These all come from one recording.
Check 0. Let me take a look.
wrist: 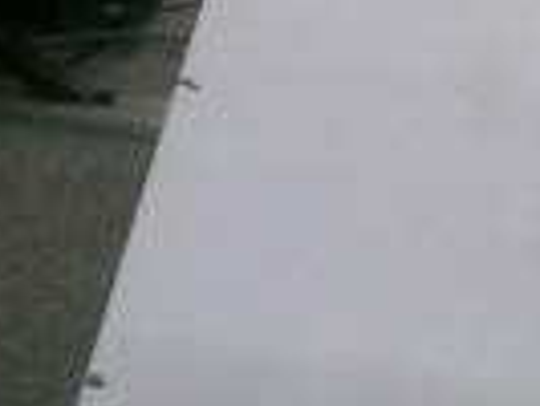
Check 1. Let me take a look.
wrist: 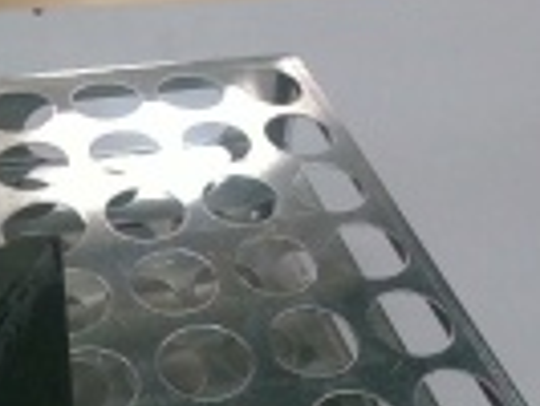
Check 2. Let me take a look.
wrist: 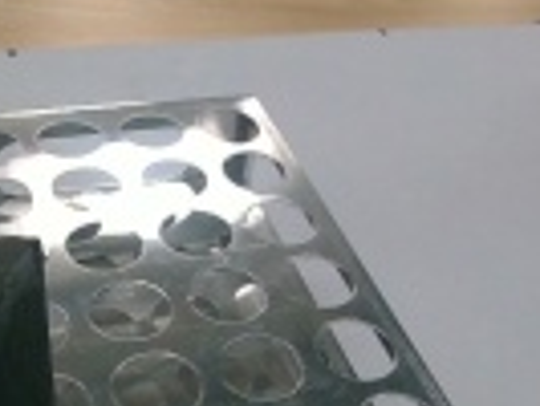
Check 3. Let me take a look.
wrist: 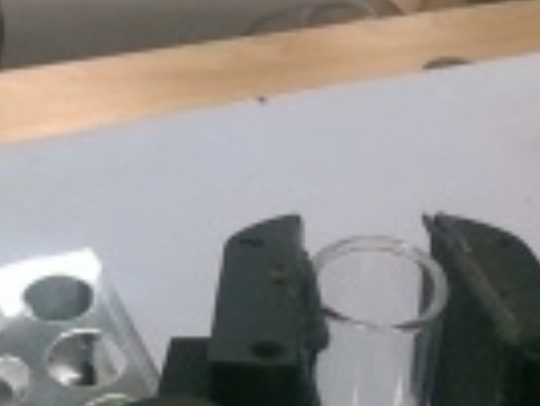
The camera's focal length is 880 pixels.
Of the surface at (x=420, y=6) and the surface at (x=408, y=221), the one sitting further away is the surface at (x=420, y=6).
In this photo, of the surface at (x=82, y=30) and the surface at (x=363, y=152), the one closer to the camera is the surface at (x=363, y=152).
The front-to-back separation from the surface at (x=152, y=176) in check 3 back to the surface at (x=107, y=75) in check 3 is 109 mm.
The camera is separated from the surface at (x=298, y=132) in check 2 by 407 mm.
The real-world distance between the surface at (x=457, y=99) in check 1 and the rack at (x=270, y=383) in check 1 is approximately 258 mm.
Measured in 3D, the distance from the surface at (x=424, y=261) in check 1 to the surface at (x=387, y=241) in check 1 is 10 mm.
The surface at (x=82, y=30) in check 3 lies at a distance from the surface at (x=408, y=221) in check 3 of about 1716 mm.
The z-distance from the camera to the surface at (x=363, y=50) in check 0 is 320 mm.
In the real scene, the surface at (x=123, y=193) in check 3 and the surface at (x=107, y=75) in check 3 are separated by 141 mm, point to point.
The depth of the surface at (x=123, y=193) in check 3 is 388 mm.
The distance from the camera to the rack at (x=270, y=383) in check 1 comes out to 172 mm.
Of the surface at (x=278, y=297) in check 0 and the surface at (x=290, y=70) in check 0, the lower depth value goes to the surface at (x=278, y=297) in check 0.
